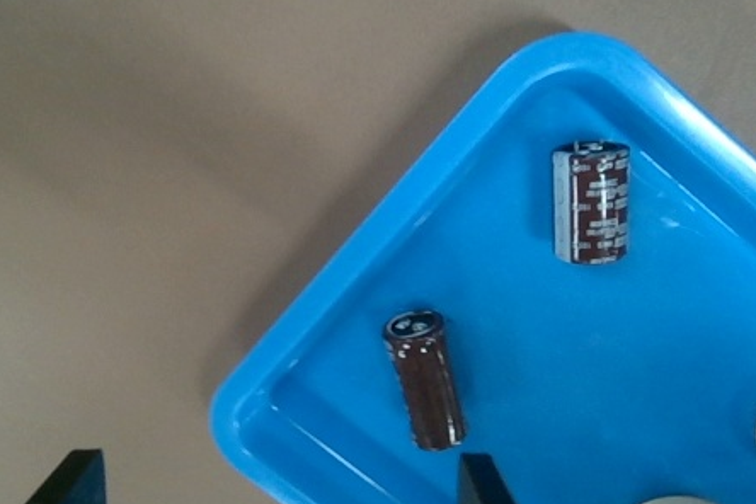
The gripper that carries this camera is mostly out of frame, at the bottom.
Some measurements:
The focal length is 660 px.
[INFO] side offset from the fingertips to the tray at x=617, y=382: Right by 15.2 cm
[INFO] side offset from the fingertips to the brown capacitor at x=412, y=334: Right by 5.1 cm
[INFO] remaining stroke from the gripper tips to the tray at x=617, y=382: 15.0 cm
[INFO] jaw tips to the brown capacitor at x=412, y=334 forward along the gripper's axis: 13.7 cm
